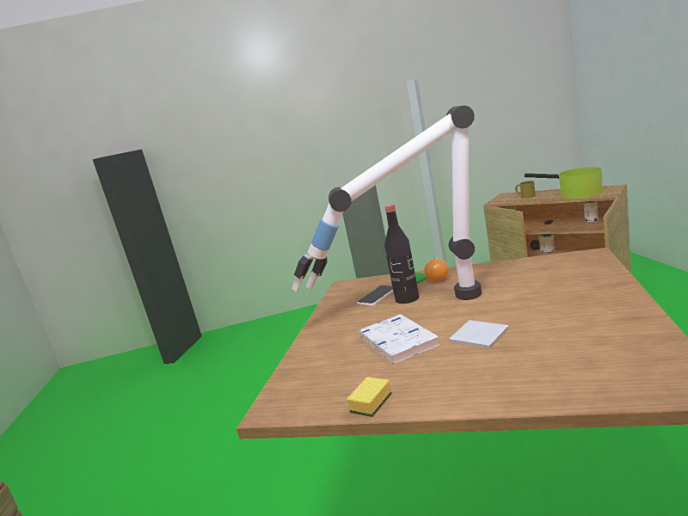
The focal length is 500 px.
What is the distance between the camera and the sponge at (369, 396)?
A) 1.5 meters
B) 2.1 meters
C) 1.0 meters
Answer:
C
Report the point-to-point distance between the phone at (376, 296) and the sponge at (369, 396).
A) 1.0 meters
B) 0.6 meters
C) 0.2 meters
D) 0.4 meters
Answer:
B
Tell me how far into the scene the bottle at (400, 261) sits, measured from the camera.
A) 3.2 meters
B) 1.5 meters
Answer:
B
Please estimate how far the tile at (479, 334) lies from the bottle at (400, 261).
A) 0.2 meters
B) 0.6 meters
C) 0.4 meters
D) 0.1 meters
Answer:
C
